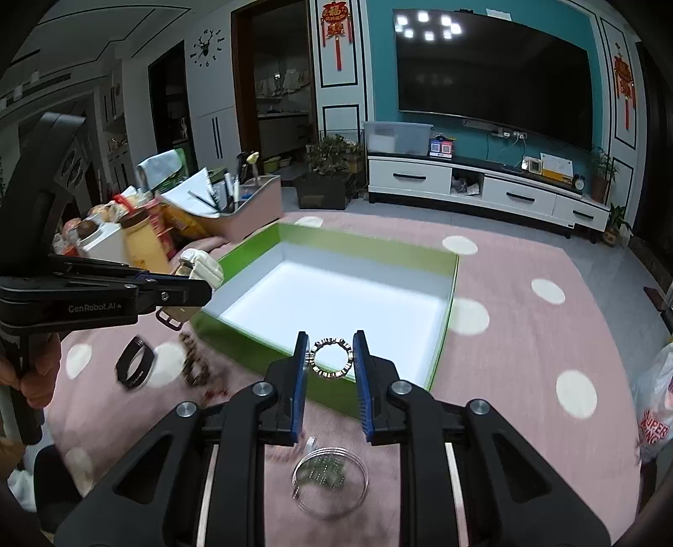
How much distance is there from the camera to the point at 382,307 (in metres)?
0.327

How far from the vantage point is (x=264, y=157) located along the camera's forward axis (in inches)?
117.58

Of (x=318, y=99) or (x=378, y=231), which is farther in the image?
(x=318, y=99)

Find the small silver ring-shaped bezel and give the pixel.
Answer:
(329, 357)

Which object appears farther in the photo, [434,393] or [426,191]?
[426,191]

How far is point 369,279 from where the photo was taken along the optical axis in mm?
369

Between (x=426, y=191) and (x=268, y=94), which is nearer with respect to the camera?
(x=426, y=191)

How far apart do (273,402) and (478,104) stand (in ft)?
7.003

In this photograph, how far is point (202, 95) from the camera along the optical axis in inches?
84.16

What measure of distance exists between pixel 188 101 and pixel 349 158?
2202 mm

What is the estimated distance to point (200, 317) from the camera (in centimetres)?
24.3

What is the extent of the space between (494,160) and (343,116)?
127.0cm

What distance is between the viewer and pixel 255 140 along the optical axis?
2510 mm

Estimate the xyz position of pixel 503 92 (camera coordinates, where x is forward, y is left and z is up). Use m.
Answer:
(1.235, -1.254, 1.327)

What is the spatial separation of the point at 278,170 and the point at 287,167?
19.5cm

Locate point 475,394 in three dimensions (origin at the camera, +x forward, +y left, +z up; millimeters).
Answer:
(209, -142, -120)

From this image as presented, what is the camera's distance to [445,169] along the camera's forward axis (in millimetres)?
1548

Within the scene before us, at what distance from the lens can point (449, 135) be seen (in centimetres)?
166.1
